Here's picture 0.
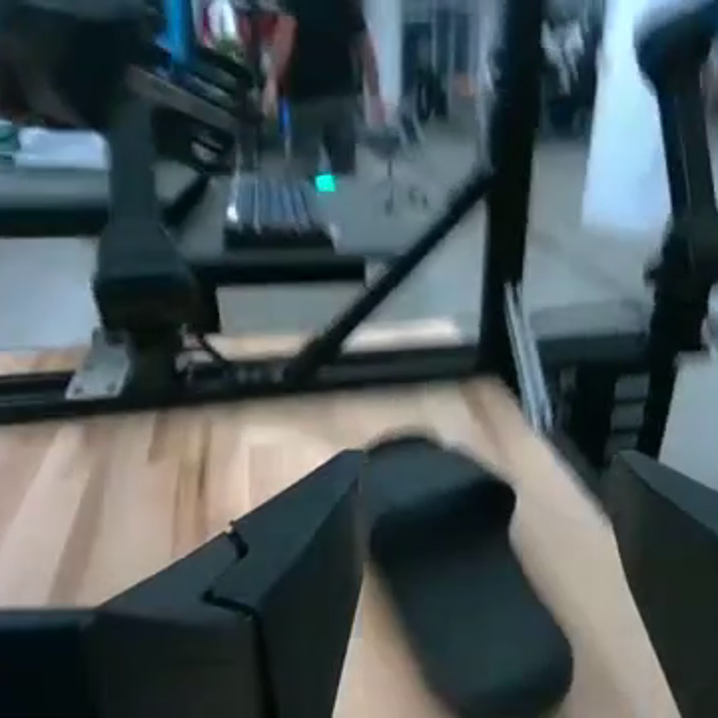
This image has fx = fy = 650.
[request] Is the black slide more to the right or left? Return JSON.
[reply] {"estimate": "right"}
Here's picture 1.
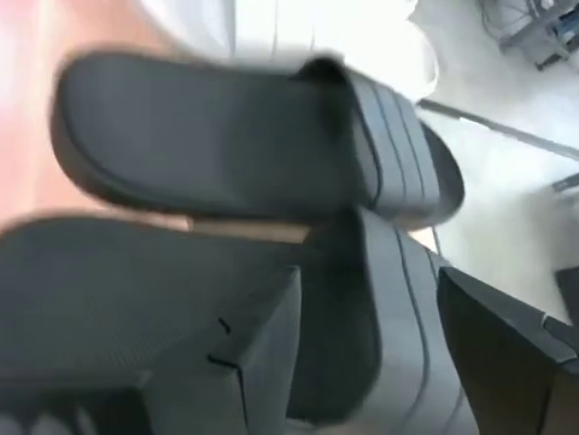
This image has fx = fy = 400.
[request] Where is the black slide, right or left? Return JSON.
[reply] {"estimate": "left"}
